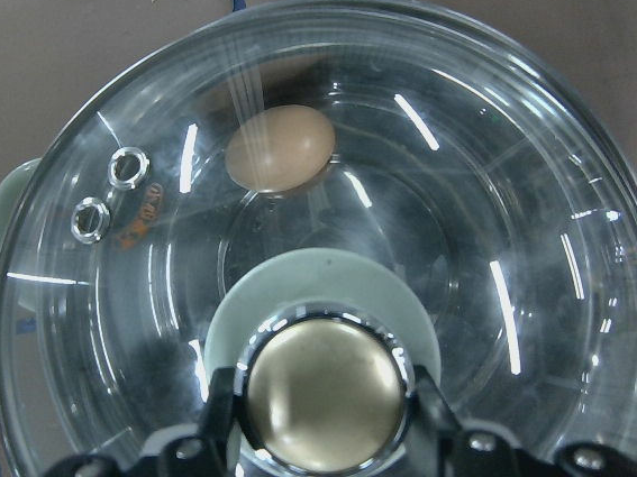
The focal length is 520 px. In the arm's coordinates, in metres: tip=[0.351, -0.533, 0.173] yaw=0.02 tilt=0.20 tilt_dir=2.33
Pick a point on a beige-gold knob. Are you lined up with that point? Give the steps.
Beige-gold knob: pixel (325, 391)
Where the gripper would land: (319, 399)
Gap right in the image ~ 0.003 m
Gap up in the image ~ 0.010 m
Image right, in the arm's axes = (cos(yaw), sin(yaw)) = (cos(0.02), sin(0.02)) = (1.000, 0.020)
Image up, in the arm's axes = (-sin(yaw), cos(yaw)) = (-0.020, 1.000)
Move = gap right * image right + gap up * image up = 0.003 * (1.000, 0.020) + 0.010 * (-0.020, 1.000) = (0.003, 0.010) m
Target = tip + move = (0.351, -0.533) + (0.003, 0.010) = (0.354, -0.523) m
Length of the move = sqrt(0.003**2 + 0.010**2) = 0.010 m
Lined up (within 0.02 m)? 0.010 < 0.02, so yes
